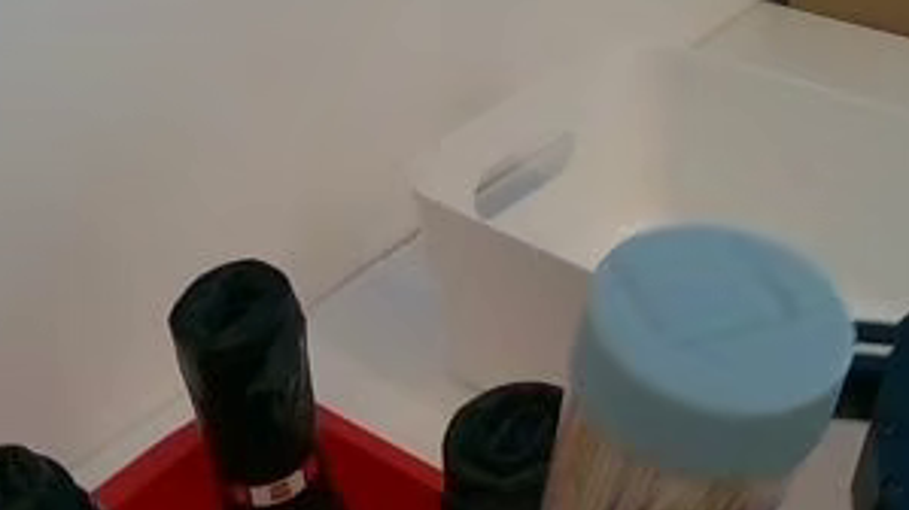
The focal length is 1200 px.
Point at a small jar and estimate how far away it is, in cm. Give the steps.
Location: (715, 341)
Edge pixels: (565, 402), (797, 464)
Size in pixels = sqrt((797 - 565)^2 + (464 - 402)^2) = 240 px
Actual size ≈ 4.4 cm
Depth = focal length * actual size / size in pixels = 1200 * 4.4 / 240 = 22.0 cm
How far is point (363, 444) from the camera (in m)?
0.48
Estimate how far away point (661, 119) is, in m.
0.67
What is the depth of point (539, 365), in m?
0.55
